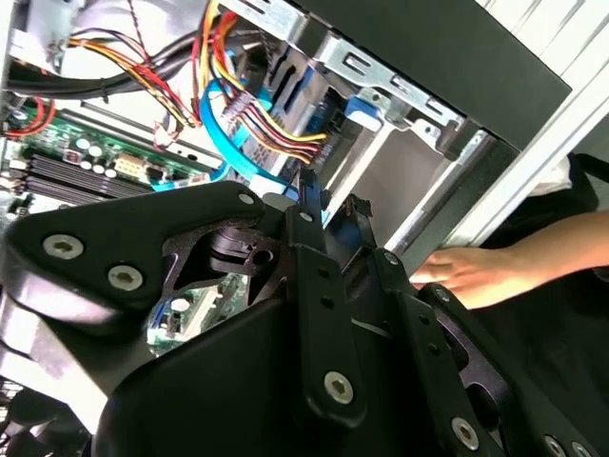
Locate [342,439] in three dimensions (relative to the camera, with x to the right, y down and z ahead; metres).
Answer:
(0.006, 0.035, 0.061)

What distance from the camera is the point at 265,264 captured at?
113 millimetres

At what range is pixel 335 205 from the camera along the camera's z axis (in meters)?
0.214

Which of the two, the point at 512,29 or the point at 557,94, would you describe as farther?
the point at 512,29

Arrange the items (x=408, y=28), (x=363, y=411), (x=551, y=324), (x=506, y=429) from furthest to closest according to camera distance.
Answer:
1. (x=551, y=324)
2. (x=408, y=28)
3. (x=506, y=429)
4. (x=363, y=411)

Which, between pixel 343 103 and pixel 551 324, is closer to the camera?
pixel 343 103

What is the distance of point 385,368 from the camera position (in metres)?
0.082

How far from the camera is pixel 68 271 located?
6.2cm

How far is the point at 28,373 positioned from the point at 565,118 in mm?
507

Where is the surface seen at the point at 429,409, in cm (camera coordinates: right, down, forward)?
(2.3, 3.3, 6.8)

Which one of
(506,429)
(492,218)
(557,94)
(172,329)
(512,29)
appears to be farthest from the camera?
(492,218)

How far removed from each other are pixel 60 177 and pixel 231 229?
26.7 cm

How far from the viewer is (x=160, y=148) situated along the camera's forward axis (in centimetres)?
31.9

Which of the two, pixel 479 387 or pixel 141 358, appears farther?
pixel 479 387

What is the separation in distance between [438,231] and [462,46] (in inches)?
3.94

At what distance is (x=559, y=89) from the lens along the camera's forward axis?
0.585ft

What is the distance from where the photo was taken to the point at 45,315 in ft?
0.212

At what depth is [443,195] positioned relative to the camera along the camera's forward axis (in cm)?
20.8

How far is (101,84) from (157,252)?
0.692 ft

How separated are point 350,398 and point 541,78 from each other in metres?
0.180

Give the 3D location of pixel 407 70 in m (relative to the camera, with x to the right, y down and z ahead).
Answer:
(0.044, -0.066, 0.158)

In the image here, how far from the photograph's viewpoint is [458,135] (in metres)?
0.188

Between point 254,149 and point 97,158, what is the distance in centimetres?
15.0
